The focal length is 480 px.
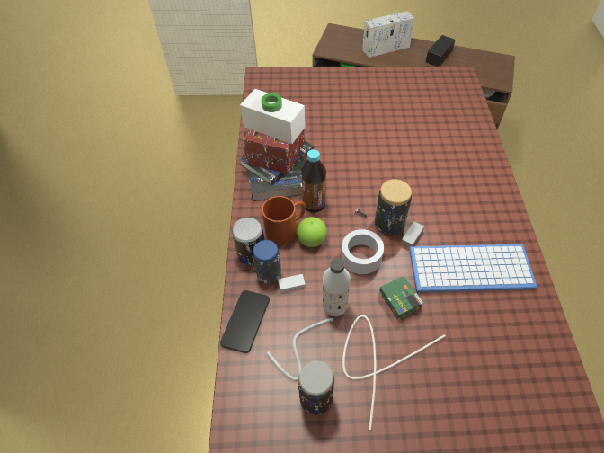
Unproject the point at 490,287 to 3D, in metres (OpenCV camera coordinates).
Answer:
(0.463, 0.149, 1.154)

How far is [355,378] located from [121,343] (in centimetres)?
121.3

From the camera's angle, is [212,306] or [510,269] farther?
[212,306]

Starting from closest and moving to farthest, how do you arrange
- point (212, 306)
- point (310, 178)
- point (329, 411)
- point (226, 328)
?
point (329, 411), point (226, 328), point (310, 178), point (212, 306)

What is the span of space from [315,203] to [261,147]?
0.205 meters

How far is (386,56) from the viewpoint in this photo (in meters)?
2.083

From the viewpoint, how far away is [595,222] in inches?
87.06

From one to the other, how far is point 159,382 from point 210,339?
0.776ft

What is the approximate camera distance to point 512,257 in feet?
3.934

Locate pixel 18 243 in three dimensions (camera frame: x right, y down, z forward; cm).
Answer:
(-125.0, 7.3, 223.8)

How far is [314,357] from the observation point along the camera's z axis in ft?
3.545

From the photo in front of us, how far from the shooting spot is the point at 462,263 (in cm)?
119.3

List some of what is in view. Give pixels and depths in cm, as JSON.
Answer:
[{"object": "block", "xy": [412, 235], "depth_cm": 124.5}, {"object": "box", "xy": [401, 297], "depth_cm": 113.0}, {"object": "jar", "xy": [315, 387], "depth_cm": 90.8}]

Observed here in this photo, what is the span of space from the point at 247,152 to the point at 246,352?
21.11 inches

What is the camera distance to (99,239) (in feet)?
7.339

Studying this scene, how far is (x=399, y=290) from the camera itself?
3.745ft

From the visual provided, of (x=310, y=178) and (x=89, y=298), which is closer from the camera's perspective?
(x=310, y=178)

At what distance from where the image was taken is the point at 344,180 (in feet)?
4.574
